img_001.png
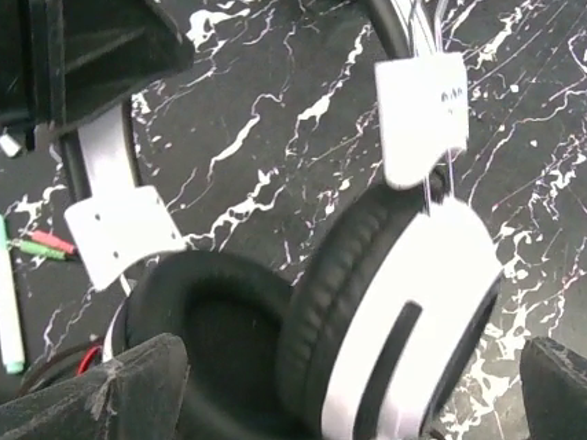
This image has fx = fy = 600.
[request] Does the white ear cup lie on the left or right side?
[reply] right
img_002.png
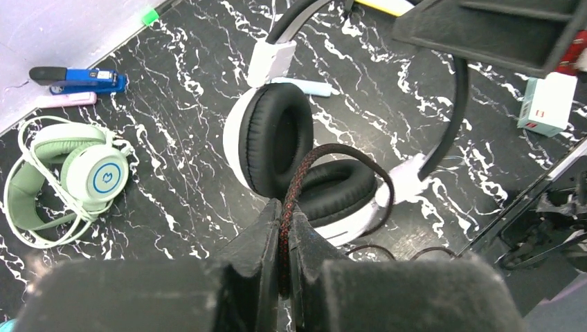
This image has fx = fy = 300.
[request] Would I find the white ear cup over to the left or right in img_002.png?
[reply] left
